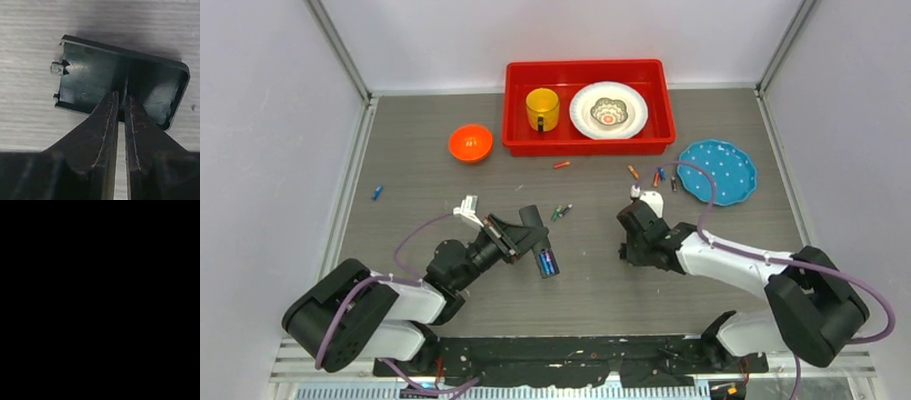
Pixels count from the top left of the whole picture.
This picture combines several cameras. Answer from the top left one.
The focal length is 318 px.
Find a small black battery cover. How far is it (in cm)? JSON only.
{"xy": [85, 82], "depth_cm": 14.8}
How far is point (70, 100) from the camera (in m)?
0.152
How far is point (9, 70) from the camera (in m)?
0.151
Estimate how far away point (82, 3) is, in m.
0.139
